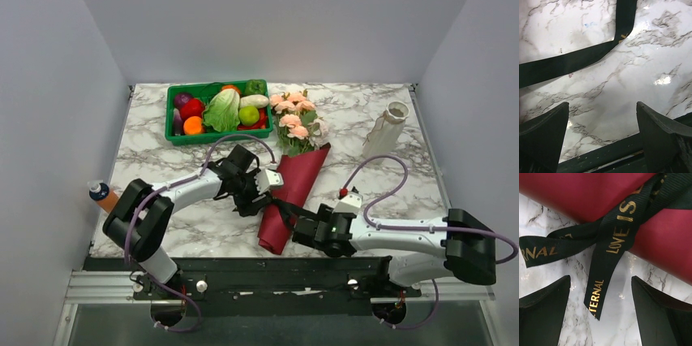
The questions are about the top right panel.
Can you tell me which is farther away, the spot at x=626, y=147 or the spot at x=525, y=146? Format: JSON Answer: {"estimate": "spot at x=626, y=147"}
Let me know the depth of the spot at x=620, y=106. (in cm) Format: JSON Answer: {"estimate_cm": 18.7}
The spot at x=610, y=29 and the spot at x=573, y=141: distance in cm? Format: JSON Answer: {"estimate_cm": 15.7}
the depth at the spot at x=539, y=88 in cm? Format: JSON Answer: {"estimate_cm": 18.7}
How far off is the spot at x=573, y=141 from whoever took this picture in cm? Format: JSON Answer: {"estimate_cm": 19.5}
